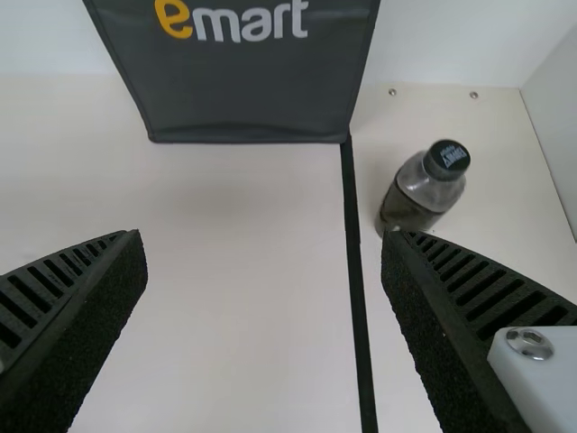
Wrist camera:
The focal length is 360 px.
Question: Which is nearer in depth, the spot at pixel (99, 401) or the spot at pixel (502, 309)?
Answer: spot at pixel (502, 309)

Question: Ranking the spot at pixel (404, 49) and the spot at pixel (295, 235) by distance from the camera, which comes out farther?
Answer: spot at pixel (404, 49)

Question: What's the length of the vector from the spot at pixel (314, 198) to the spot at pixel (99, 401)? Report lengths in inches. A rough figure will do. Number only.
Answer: 14

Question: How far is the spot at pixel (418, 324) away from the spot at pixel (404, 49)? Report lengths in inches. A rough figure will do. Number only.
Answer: 22

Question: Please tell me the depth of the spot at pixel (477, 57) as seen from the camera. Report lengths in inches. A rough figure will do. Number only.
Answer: 22

